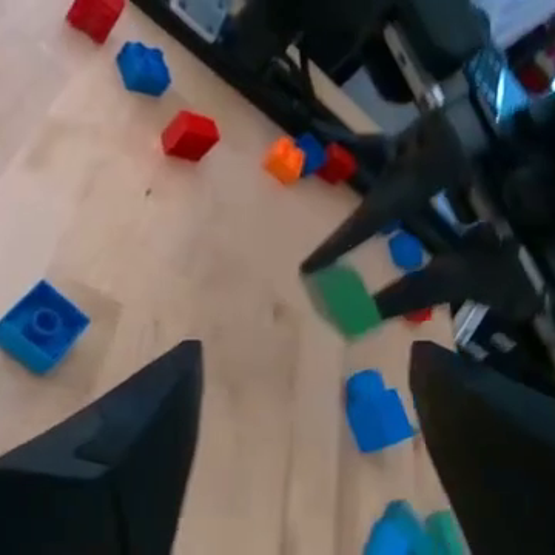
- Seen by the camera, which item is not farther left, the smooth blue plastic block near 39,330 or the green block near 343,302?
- the green block
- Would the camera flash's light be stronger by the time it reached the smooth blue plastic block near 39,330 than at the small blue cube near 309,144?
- yes
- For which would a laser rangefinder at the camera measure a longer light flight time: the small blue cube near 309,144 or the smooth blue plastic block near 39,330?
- the small blue cube
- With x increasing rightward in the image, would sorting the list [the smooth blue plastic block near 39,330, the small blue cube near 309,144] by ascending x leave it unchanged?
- yes
